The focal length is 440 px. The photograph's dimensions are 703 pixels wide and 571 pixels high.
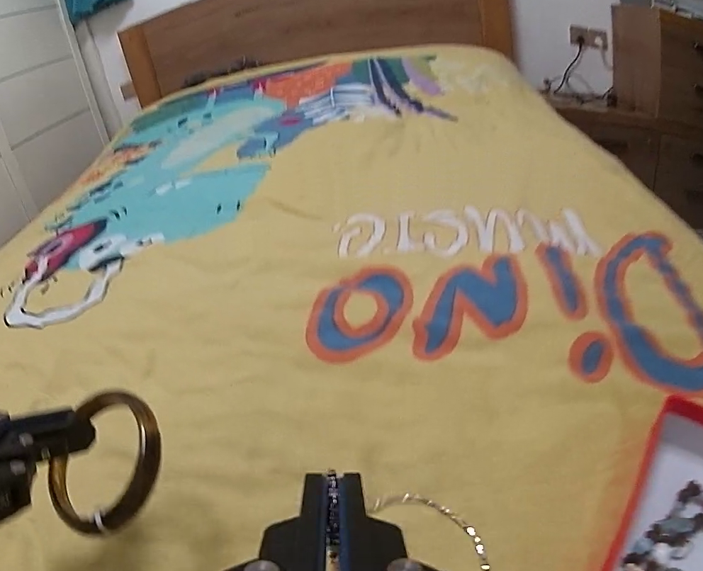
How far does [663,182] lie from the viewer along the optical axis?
129.5 centimetres

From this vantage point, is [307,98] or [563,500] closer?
[563,500]

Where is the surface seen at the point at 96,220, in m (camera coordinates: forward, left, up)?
(0.723, 0.476, 0.144)

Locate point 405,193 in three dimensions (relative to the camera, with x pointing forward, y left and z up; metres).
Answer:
(0.562, -0.071, 0.123)

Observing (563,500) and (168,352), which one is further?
(168,352)

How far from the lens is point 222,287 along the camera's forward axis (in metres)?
0.424

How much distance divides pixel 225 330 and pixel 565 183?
0.482 metres

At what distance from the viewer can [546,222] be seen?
0.455m

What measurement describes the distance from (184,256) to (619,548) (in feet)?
1.675

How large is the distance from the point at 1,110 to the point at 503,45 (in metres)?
1.893

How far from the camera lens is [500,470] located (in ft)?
0.735

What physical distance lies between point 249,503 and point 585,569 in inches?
7.74

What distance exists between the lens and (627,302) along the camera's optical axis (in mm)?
324

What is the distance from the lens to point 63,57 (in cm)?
147.6

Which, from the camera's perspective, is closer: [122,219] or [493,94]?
[122,219]

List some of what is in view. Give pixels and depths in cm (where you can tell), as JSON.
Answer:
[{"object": "thin silver chain", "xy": [470, 533]}, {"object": "wooden headboard", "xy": [318, 15], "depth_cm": 146.8}]

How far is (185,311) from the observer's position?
1.324 feet

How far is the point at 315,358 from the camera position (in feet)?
1.059
